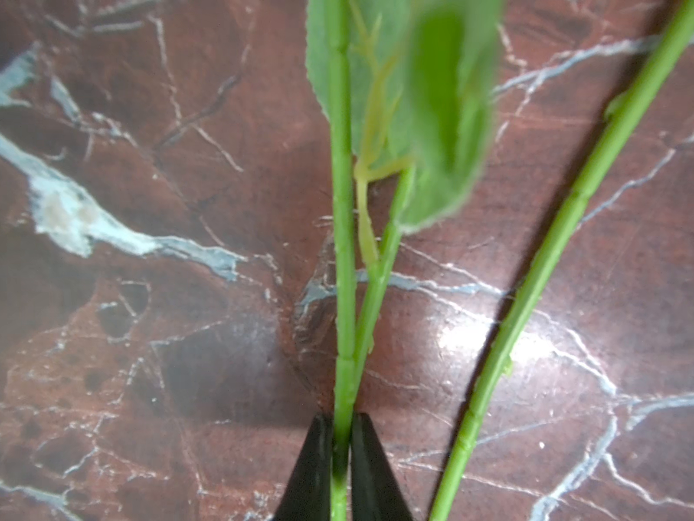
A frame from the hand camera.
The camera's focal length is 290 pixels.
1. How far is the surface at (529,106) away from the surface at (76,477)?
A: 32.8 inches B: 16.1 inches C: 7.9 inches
C
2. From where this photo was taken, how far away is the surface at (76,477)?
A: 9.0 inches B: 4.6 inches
B
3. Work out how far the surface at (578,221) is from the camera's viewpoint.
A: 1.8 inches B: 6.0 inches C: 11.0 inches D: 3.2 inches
D
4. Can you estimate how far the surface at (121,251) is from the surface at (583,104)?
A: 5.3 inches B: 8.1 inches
A
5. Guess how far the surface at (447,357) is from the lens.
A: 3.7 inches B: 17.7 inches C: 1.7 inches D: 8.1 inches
A
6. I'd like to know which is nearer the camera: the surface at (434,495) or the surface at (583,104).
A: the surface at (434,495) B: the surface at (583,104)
B
